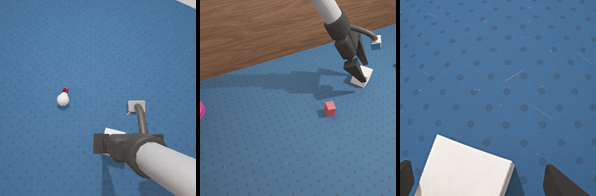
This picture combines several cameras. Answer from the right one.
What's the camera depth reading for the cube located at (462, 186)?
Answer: The depth is 104mm.
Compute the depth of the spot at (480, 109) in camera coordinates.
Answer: It's 172mm away.
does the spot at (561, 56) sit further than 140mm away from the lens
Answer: yes
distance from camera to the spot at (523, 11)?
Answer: Its depth is about 211mm.
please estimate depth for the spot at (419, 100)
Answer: The depth is 183mm.
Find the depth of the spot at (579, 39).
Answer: It's roughly 188mm from the lens.
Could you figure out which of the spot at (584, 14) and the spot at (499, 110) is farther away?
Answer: That would be the spot at (584, 14).
